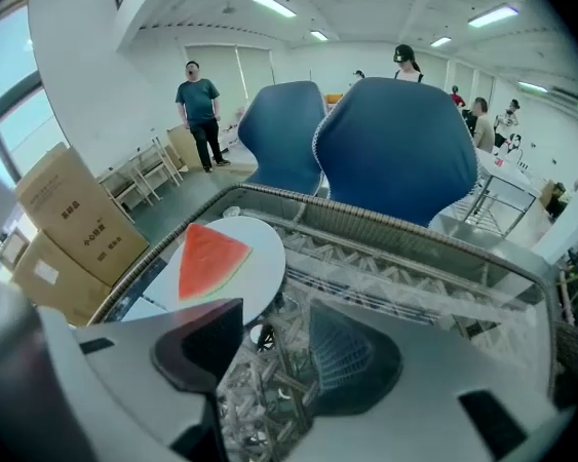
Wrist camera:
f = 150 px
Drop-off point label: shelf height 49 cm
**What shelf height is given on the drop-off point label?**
The label gives a shelf height of 49 cm.

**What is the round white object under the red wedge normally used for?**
Serving or holding food

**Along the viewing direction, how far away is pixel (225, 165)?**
2.180 metres.

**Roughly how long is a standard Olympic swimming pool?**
About 50 metres

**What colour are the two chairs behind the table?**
The two chairs are blue.

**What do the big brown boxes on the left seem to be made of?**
They seem to be made of cardboard.

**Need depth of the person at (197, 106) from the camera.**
1.574 metres.

